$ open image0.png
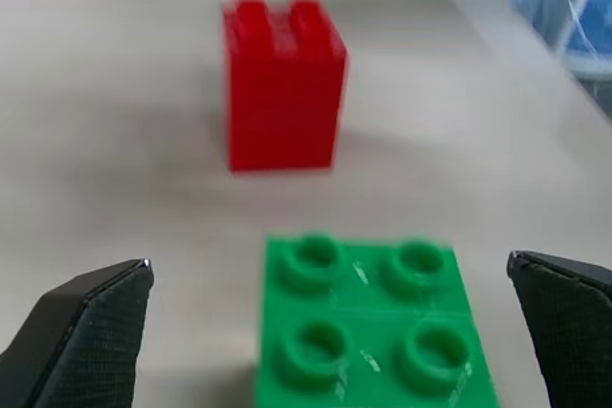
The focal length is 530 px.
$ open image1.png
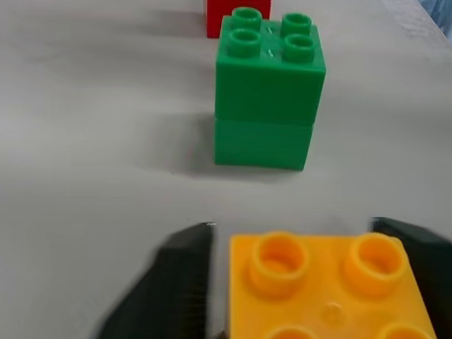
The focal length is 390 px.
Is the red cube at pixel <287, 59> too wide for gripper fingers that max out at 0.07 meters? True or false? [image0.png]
false
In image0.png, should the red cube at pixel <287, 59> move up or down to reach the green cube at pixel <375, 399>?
down
